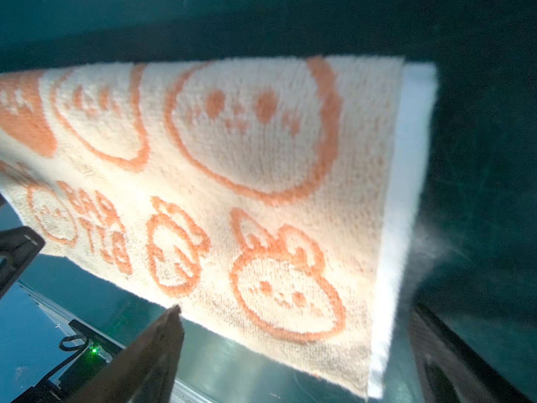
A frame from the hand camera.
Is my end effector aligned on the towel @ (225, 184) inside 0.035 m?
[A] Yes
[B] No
[B]
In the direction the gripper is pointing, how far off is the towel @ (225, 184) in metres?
0.010 m
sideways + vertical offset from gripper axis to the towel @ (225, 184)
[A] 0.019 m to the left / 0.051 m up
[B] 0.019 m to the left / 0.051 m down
[A]
